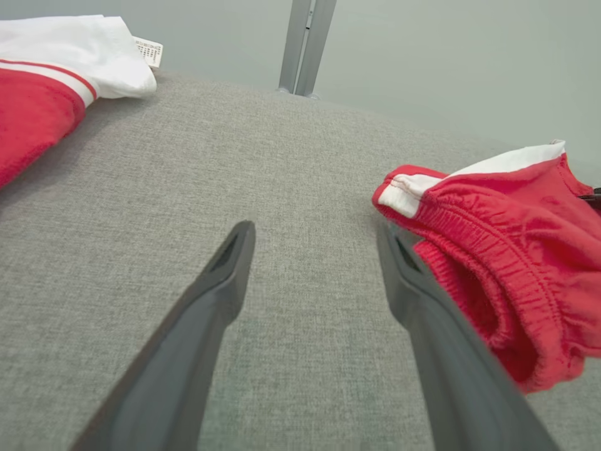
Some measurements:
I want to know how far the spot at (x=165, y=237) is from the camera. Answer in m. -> 0.159 m
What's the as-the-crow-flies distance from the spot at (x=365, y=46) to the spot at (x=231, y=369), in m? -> 0.642 m
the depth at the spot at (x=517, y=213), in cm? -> 14.3 cm
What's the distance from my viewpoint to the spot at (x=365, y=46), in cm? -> 58.9 cm
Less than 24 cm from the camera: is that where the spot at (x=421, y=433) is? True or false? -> true
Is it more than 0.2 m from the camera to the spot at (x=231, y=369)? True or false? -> false
